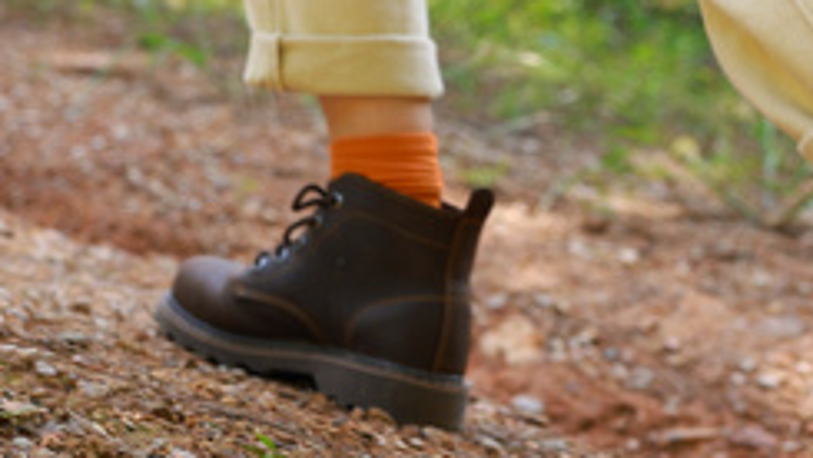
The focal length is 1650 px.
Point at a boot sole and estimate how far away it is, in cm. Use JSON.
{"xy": [326, 370], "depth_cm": 140.1}
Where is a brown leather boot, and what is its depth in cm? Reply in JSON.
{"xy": [346, 303], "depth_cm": 138.4}
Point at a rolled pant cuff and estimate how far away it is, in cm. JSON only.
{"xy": [346, 64], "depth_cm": 133.0}
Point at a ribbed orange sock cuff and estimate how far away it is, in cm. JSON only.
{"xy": [393, 164], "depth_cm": 136.3}
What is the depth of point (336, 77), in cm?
133.4
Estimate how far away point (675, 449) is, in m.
1.676
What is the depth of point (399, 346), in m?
1.360
